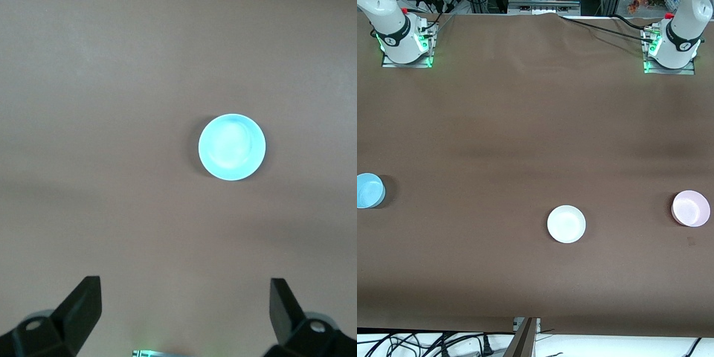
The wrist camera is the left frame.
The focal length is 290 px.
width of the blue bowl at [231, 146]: 12.3 cm.
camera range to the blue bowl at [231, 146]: 55.4 cm.
